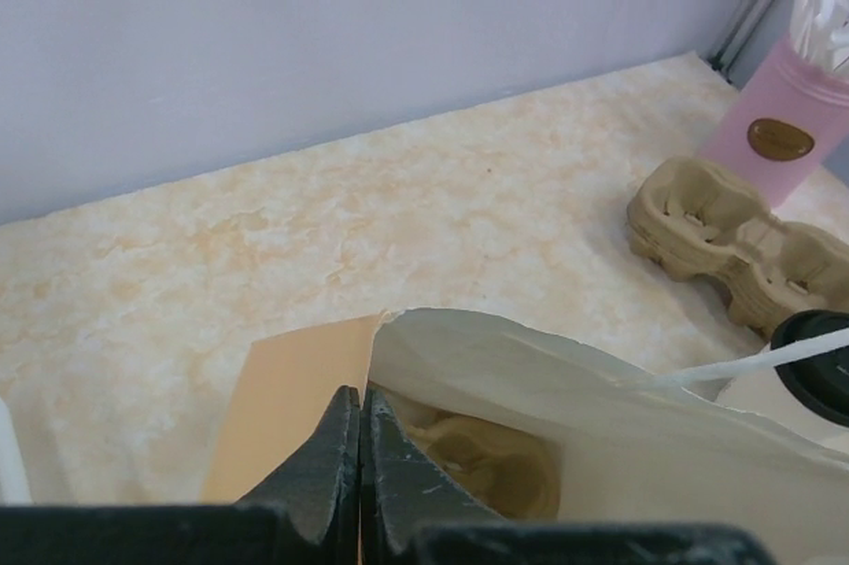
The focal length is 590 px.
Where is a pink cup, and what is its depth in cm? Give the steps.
Pixel: (798, 109)
Opposite edges: (746, 83), (834, 146)
Size in pixels = sqrt((834 - 746)^2 + (146 - 83)^2) = 108 px
True size ≈ 10.1 cm
Distance from the camera = focal length * true size / size in pixels = 590 * 10.1 / 108 = 55.2 cm
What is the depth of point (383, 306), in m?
0.541
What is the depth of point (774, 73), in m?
0.547
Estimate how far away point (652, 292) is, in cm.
56.9
